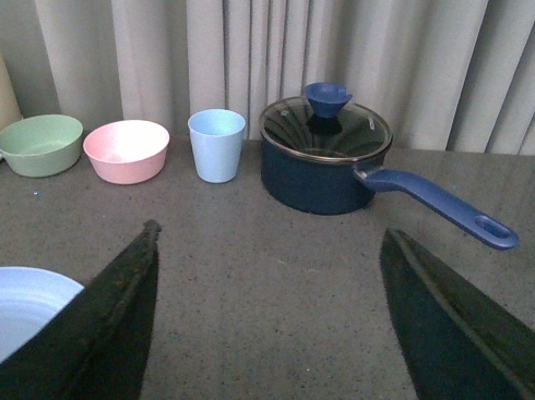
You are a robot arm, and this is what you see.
I want to know the distance between the gripper fingertips and the long handle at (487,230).
A: 0.164 m
B: 0.352 m
C: 0.076 m
Answer: B
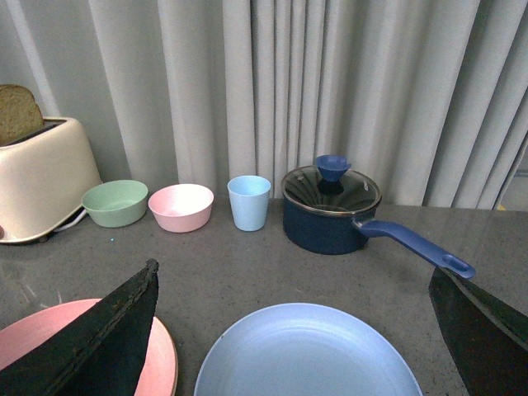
I want to know the distance between the gripper fingertips and the long handle.
A: 0.202 m
B: 0.369 m
Answer: B
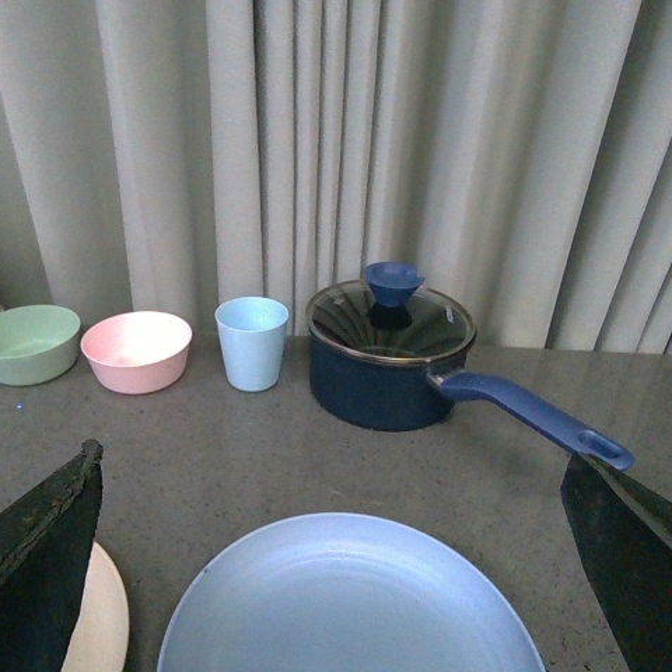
I want to know the distance between the gripper fingertips and the long handle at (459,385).
A: 0.118 m
B: 0.064 m
C: 0.402 m
D: 0.218 m
Answer: C
